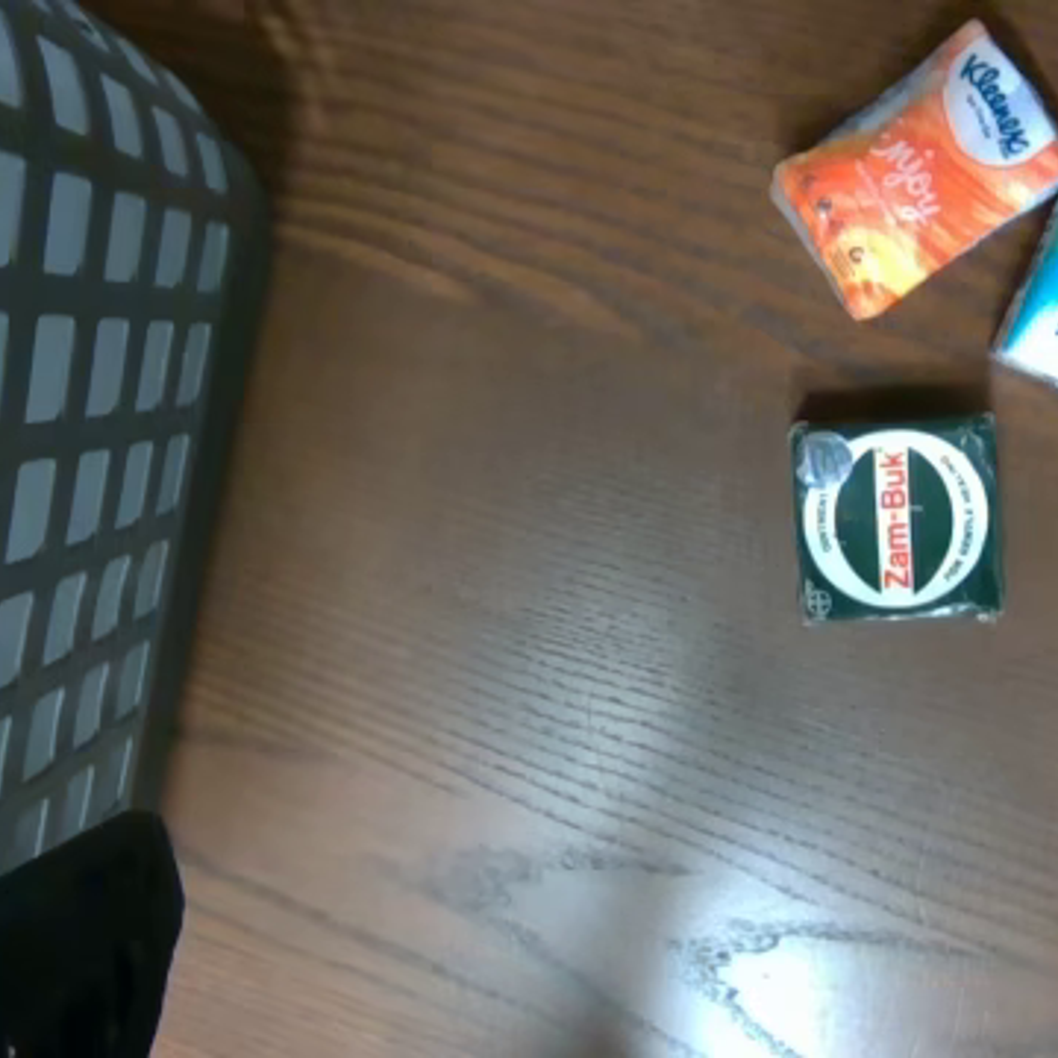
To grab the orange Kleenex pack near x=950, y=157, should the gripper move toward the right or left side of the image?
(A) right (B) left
A

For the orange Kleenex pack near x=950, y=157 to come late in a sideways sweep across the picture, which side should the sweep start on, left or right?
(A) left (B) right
A

